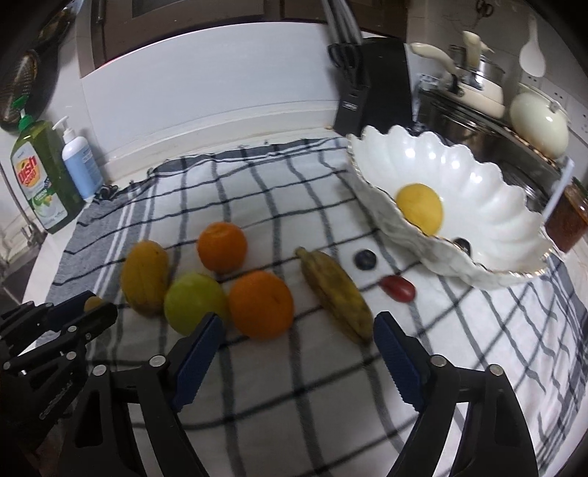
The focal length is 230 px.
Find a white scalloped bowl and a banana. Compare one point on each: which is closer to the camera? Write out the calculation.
White scalloped bowl: at (477, 206), depth ≈ 25.8 cm
Banana: at (336, 293), depth ≈ 15.7 cm
Depths: 15.7 < 25.8
Closer: banana
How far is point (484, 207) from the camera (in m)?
0.251
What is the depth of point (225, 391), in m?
0.131
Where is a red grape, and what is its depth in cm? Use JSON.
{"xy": [398, 288], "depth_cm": 17.2}
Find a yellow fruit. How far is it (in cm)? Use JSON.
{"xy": [420, 209], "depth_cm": 17.9}
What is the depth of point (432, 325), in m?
0.160
